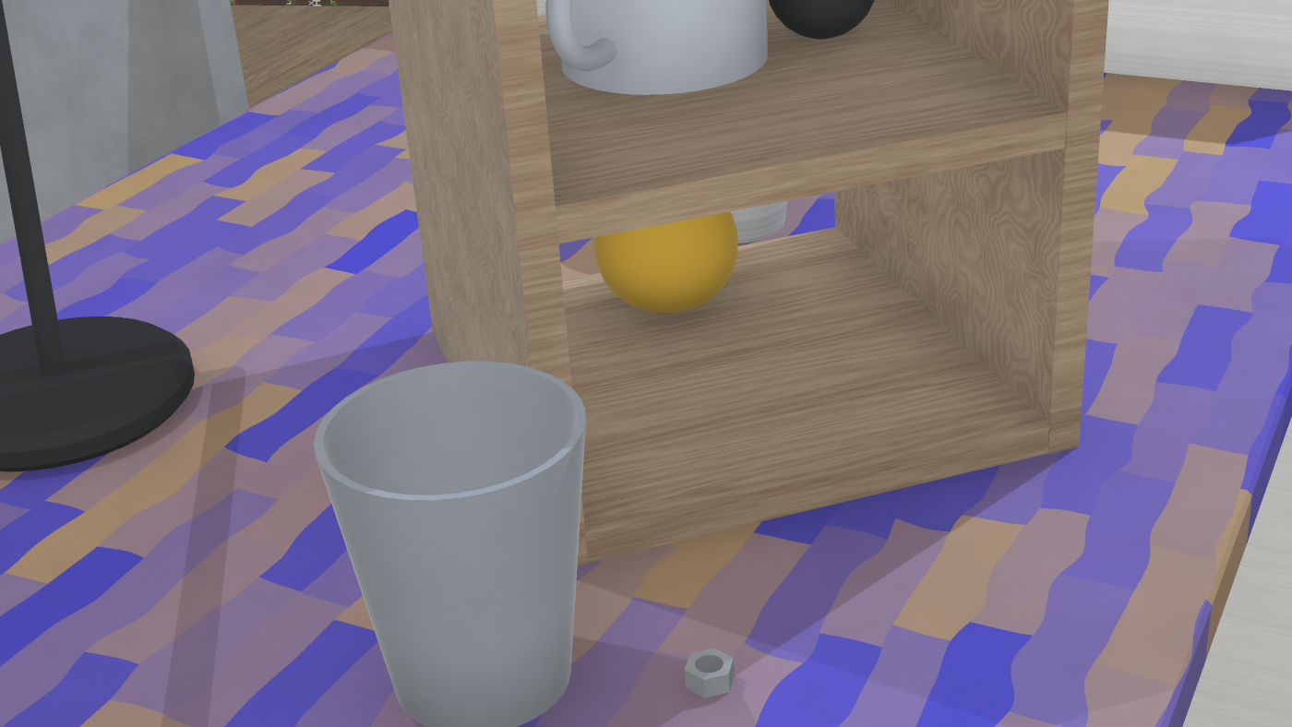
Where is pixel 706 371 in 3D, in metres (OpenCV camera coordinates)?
(0.028, 0.004, 0.807)

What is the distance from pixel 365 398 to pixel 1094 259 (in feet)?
1.487

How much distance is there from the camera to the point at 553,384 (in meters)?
0.616

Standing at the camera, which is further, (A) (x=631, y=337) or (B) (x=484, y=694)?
(A) (x=631, y=337)

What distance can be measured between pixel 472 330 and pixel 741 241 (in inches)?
9.33

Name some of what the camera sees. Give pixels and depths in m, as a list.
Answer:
- nut [709, 673]: 0.625 m

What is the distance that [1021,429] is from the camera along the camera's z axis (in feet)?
2.446

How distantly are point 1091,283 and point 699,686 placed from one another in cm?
37.4

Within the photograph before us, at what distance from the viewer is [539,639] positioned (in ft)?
1.979

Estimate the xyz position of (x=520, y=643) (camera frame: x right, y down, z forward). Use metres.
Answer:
(-0.043, 0.095, 0.597)

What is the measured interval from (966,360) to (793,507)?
0.427 feet

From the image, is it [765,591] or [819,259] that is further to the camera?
[819,259]

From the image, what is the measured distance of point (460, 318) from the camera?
0.794m

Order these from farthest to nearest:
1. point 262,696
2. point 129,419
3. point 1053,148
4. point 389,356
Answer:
point 389,356
point 129,419
point 1053,148
point 262,696

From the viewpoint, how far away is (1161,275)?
0.899 metres

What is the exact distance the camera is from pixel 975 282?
0.789 meters

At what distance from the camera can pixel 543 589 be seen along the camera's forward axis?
0.592 meters

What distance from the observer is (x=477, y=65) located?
2.093ft
